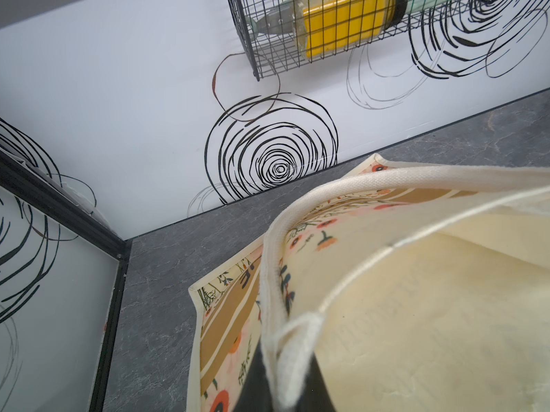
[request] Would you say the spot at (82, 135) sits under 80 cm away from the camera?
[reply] yes
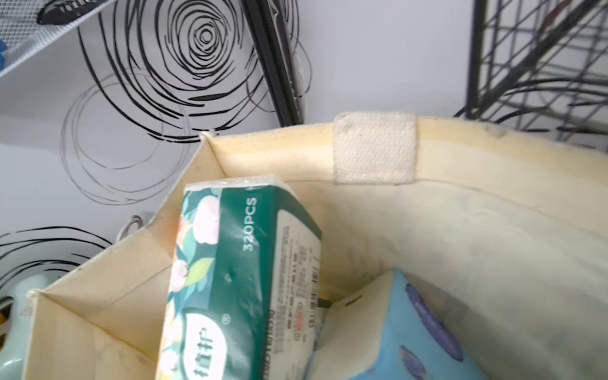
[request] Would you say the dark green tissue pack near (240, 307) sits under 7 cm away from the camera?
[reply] no
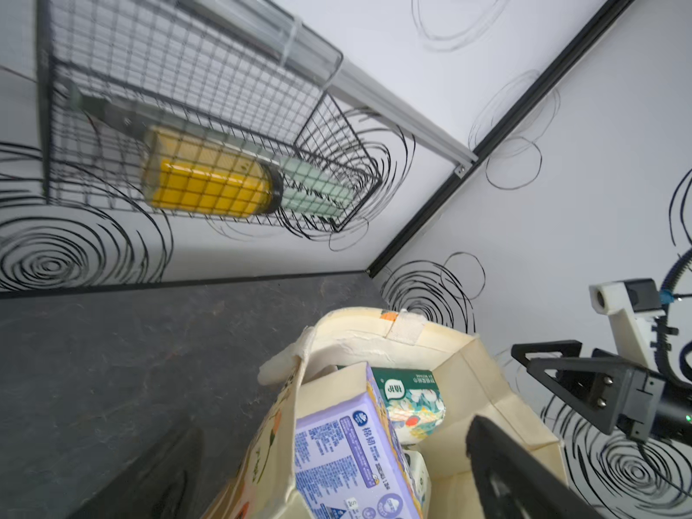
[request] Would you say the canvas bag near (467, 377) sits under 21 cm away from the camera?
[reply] no
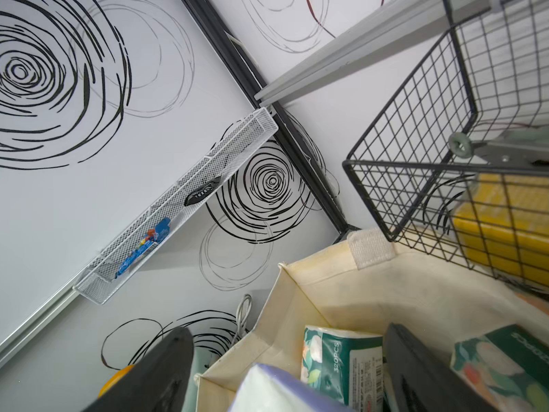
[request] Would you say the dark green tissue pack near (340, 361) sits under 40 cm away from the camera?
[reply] yes
